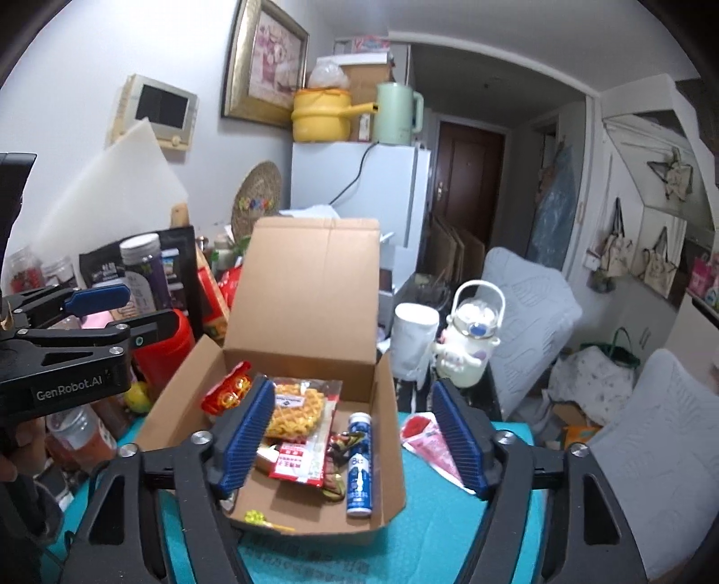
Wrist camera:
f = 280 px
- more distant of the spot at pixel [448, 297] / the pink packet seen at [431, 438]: The spot at pixel [448, 297]
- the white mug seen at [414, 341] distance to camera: 45.4 cm
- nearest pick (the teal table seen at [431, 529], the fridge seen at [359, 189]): The teal table
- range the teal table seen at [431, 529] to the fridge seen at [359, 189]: 95.9 cm
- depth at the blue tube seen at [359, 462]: 29.8 cm
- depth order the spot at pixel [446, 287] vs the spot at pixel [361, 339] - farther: The spot at pixel [446, 287]
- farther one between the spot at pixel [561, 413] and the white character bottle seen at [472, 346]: The spot at pixel [561, 413]
